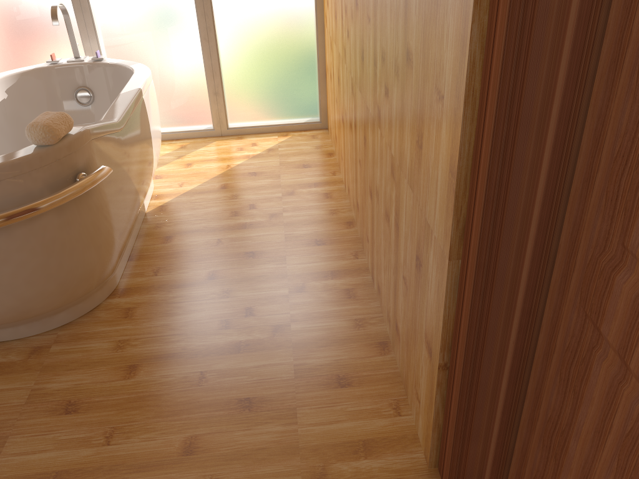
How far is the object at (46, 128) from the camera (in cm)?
168.4
